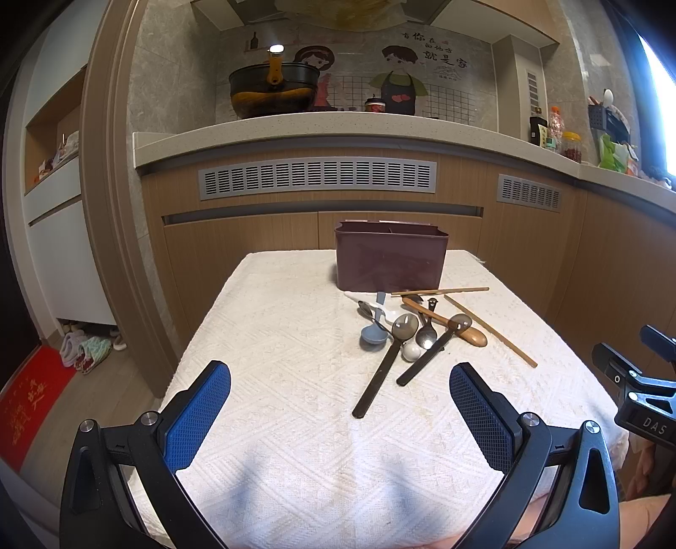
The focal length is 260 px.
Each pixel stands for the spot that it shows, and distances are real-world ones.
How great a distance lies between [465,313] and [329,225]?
1.255ft

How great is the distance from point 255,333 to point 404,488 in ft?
0.86

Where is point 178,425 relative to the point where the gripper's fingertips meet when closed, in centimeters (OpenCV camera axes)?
(-5.2, 1.0, -6.7)

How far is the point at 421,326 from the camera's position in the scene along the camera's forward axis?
35.0 cm

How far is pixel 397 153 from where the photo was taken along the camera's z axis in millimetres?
543

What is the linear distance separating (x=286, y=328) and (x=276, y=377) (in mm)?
92

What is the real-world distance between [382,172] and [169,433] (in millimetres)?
613

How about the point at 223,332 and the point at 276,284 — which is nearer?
the point at 223,332

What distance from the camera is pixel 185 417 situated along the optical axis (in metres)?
0.07

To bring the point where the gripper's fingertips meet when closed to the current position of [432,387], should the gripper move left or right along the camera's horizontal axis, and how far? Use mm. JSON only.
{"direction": "right", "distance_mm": 99}

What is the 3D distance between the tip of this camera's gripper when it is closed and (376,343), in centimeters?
18.0

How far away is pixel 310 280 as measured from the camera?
1.571 ft

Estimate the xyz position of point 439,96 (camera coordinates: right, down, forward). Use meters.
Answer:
(0.464, -0.877, 0.902)

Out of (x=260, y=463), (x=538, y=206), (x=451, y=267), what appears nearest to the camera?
(x=260, y=463)

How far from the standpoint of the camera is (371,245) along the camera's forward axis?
400 mm

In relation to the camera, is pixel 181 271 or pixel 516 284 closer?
pixel 181 271

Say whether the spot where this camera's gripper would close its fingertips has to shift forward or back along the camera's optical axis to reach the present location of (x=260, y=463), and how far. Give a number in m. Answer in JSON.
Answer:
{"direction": "forward", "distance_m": 0.042}

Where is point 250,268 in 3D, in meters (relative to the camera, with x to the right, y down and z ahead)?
(-0.184, -0.037, 0.521)

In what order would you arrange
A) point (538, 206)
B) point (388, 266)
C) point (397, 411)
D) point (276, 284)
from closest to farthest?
point (397, 411)
point (388, 266)
point (276, 284)
point (538, 206)

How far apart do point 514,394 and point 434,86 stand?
1.26 metres

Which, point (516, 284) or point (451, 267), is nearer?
point (451, 267)

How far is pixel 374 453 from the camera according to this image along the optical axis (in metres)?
0.18

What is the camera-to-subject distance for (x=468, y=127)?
484 mm

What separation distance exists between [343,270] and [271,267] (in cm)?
18.1

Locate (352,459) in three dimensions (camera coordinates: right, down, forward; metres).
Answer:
(0.012, 0.144, 0.180)

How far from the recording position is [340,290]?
0.44 m

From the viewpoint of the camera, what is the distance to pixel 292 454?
184 mm
